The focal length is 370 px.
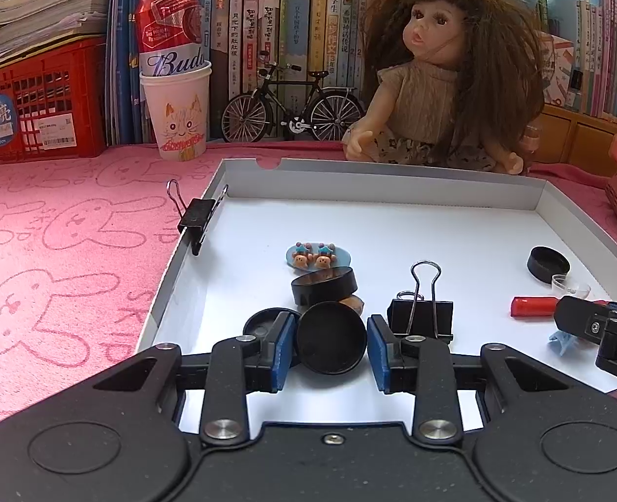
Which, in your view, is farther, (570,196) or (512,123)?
(570,196)

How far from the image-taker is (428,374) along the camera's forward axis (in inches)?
3.22

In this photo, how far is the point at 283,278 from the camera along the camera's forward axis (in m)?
0.216

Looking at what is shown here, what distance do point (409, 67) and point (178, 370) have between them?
1.119 ft

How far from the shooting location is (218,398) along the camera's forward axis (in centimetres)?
7.3

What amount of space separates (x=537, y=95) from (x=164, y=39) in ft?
1.202

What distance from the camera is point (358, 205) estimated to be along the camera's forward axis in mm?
294

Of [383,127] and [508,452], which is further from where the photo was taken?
[383,127]

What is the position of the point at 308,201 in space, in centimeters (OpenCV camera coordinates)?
(0.0, -4.0, 29.6)

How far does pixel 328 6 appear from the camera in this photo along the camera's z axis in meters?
0.366

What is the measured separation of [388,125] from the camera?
1.142 feet

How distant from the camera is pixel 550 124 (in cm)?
39.1

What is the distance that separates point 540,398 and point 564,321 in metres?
0.125

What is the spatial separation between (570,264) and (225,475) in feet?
0.957

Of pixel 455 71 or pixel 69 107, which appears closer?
pixel 455 71

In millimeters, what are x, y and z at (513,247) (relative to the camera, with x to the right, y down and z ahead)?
(161, -2, 257)

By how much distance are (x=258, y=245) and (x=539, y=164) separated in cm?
39.8

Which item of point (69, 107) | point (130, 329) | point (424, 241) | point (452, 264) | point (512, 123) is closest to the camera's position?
point (130, 329)

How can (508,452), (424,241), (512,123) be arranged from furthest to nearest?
(512,123), (424,241), (508,452)

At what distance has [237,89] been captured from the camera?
1.338ft

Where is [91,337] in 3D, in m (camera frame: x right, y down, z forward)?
(-0.118, 0.047, 0.170)

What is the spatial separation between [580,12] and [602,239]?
365 mm

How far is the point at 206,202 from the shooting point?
218mm
